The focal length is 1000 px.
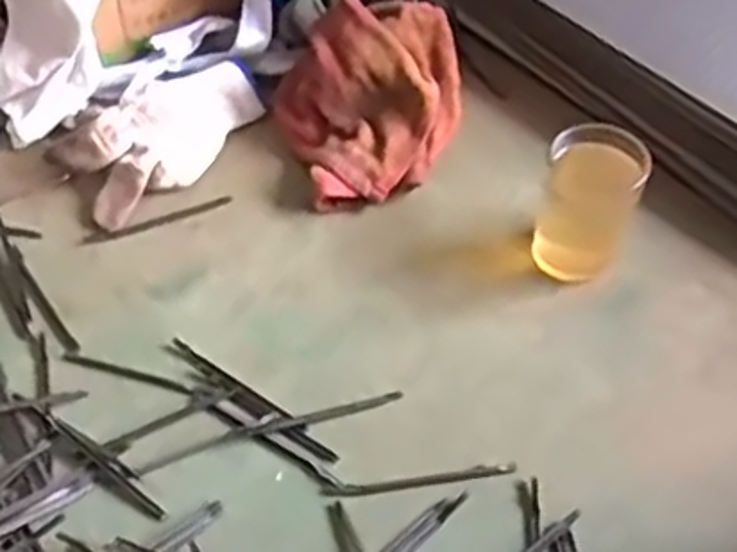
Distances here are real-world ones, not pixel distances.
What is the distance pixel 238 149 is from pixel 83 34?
0.138m

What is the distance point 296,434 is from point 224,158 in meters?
0.243

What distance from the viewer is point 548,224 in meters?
0.618

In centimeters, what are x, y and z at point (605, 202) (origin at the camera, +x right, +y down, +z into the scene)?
(13.4, -4.1, 59.3)

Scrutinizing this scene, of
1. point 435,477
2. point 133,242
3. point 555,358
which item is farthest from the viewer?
point 133,242

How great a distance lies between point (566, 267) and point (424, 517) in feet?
0.620

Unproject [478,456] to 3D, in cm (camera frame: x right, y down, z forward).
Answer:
(6.0, 10.0, 55.7)

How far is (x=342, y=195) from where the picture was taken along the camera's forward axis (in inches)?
26.26

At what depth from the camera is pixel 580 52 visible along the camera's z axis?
2.402 feet

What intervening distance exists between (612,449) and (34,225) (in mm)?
400

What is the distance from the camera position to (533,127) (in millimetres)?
736

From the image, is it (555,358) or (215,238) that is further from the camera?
(215,238)

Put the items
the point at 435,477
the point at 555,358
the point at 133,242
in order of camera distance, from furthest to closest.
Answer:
1. the point at 133,242
2. the point at 555,358
3. the point at 435,477

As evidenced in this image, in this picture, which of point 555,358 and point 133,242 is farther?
point 133,242

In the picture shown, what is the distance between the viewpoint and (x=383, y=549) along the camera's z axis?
0.519 metres

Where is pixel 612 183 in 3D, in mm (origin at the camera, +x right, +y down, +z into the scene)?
(139, -53, 596)

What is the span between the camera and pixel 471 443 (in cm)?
56.2

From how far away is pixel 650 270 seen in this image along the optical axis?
63.4 cm

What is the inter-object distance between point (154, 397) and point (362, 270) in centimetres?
15.8

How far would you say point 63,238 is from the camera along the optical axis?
2.174ft

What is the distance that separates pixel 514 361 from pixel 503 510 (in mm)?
99

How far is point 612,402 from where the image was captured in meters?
0.586
